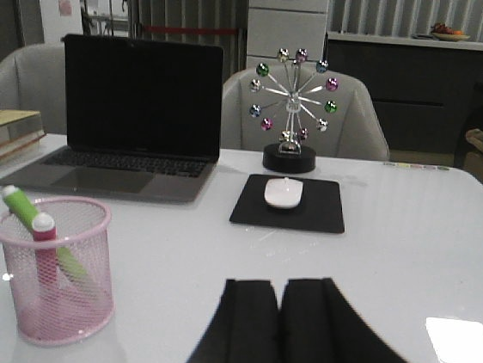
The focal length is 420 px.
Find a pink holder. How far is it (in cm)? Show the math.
Location: (60, 283)
Edge pixels: (54, 197), (59, 344)
Size in pixels = sqrt((59 - 54)^2 + (344 - 197)^2) = 147 px
Real size: about 13.1 cm
Distance from the camera = focal length * real size / size in pixels = 420 * 13.1 / 147 = 37.4 cm
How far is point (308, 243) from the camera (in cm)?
55.4
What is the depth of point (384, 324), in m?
0.41
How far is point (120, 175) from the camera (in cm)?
70.3
